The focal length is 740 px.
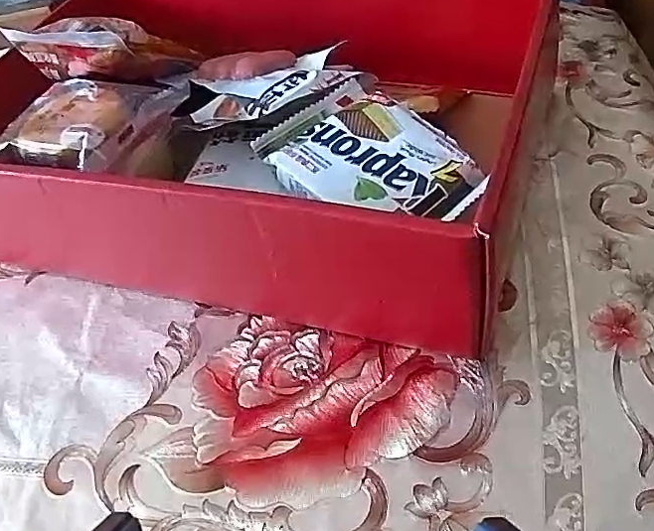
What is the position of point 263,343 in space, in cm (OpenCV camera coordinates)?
(-2.6, 3.2, 29.9)

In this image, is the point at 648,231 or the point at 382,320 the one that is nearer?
the point at 382,320

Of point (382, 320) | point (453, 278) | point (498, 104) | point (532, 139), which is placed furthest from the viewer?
point (498, 104)

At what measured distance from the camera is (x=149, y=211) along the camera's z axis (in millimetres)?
279

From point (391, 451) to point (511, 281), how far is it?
92mm

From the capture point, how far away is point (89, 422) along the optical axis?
28.4 cm

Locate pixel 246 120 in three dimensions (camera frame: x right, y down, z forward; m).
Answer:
(-0.037, -0.069, 0.344)

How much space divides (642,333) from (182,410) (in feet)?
0.606

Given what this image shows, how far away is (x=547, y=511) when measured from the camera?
0.766ft

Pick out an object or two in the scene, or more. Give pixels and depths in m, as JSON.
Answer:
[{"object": "white wafer pack", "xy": [373, 156], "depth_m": 0.293}]

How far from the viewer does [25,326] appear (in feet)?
1.068

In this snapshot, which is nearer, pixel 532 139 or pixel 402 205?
pixel 402 205

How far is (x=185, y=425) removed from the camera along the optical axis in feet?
0.909

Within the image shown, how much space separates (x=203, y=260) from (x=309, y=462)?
0.295 feet

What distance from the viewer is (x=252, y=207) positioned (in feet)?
0.837

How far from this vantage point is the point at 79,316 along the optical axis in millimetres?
324

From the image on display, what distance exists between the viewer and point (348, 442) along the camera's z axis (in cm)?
26.3

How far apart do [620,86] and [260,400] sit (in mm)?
256
